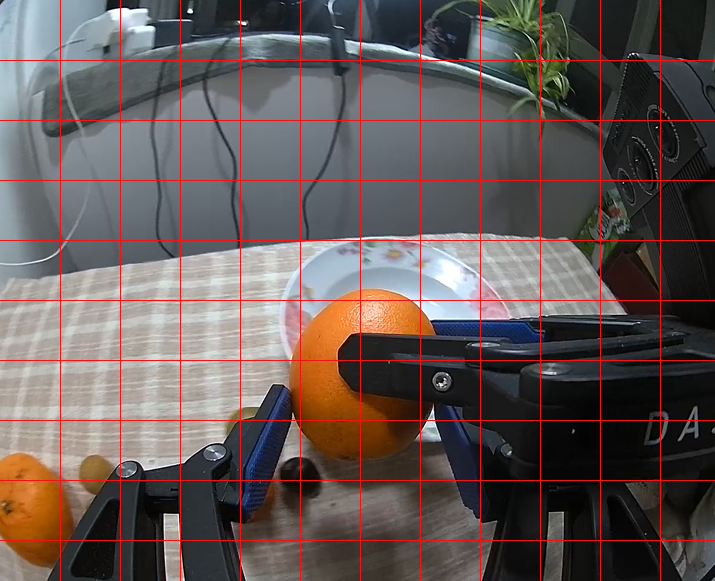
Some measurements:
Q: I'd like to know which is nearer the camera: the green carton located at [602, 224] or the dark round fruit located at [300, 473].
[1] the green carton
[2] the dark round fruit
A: [2] the dark round fruit
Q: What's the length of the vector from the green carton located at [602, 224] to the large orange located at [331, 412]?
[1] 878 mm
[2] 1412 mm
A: [1] 878 mm
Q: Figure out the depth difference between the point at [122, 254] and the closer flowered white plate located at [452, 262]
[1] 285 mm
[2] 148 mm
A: [2] 148 mm
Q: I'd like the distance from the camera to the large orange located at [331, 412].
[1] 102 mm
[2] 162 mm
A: [1] 102 mm
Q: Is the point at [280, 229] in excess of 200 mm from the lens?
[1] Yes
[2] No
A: [1] Yes
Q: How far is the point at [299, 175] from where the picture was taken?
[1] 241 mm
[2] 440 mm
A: [2] 440 mm
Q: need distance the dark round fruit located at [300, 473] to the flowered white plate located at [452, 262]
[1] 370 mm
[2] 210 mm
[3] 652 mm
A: [2] 210 mm
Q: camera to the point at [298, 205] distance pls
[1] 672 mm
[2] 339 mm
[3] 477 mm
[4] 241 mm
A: [3] 477 mm
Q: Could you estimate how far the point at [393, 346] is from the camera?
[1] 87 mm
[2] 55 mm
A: [1] 87 mm
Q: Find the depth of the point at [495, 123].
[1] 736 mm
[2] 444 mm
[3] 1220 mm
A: [2] 444 mm
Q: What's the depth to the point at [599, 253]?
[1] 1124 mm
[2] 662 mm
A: [2] 662 mm
